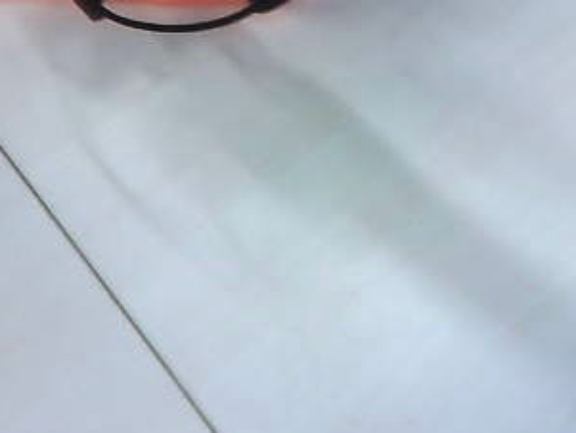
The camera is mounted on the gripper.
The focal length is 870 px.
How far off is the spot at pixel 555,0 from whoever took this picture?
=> The spot at pixel 555,0 sits about 592 millimetres away.
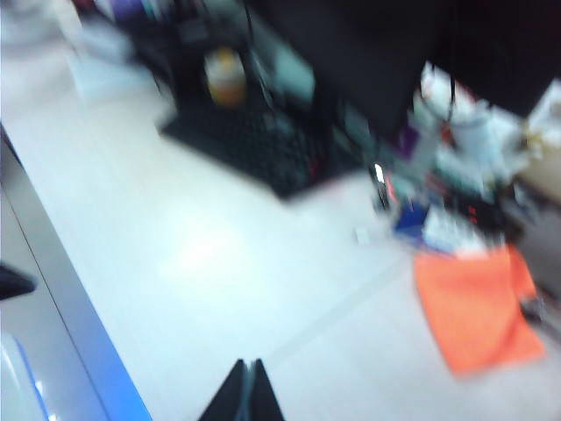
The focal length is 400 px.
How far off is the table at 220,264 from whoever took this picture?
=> The table at 220,264 sits about 687 millimetres away.
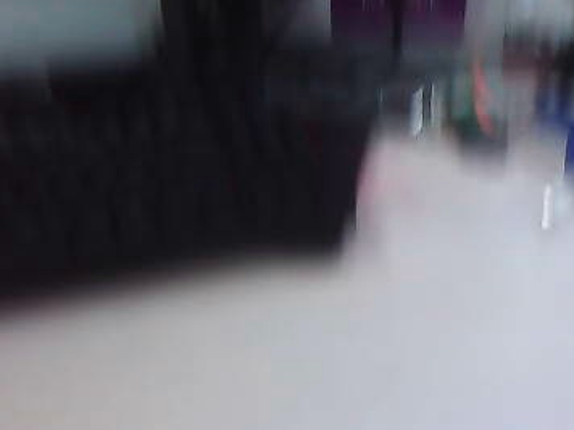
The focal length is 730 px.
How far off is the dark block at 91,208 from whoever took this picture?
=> The dark block at 91,208 sits about 446 millimetres away.
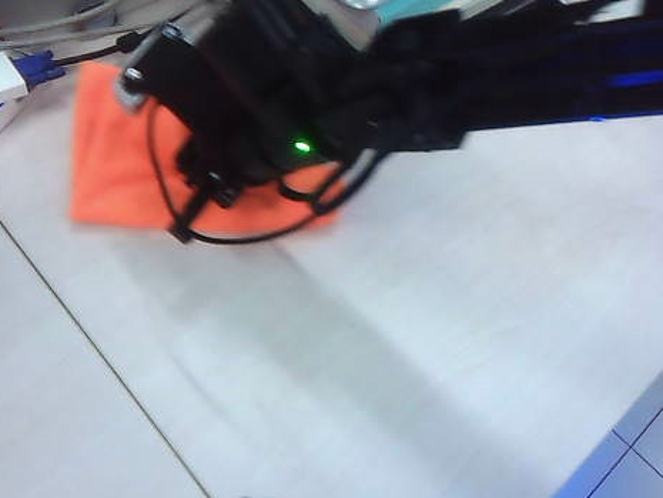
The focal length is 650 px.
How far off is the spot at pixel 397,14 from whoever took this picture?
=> The spot at pixel 397,14 sits about 596 millimetres away.
